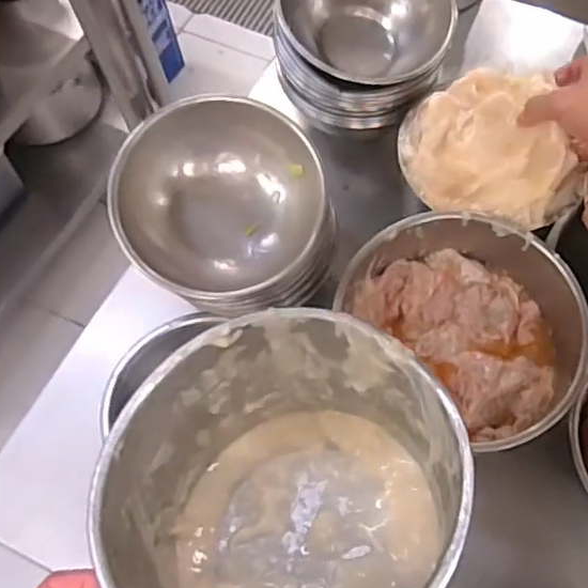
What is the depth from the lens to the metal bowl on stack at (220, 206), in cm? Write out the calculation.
Edge pixels: (106, 206), (330, 206)
Physical size across the line of sight ~ 18.0 cm
Size in pixels = 330 - 106 = 224 px
Focal length ~ 660 px
Depth = focal length * physical size / size in pixels = 660 * 18.0 / 224 = 53.0 cm
